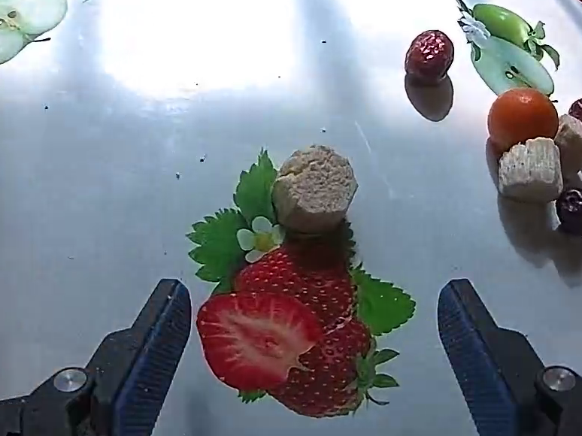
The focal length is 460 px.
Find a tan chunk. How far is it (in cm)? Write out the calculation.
Pixel: (315, 190)
Opposite edges: (299, 150), (328, 232)
Apparent size = √((328 - 299)² + (232 - 150)²) = 87 px
Real size ≈ 2.9 cm
Depth = focal length × real size / apparent size = 460 × 2.9 / 87 = 15.3 cm
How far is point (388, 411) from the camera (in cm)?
13.5
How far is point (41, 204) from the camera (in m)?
0.140
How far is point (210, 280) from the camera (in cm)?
14.4
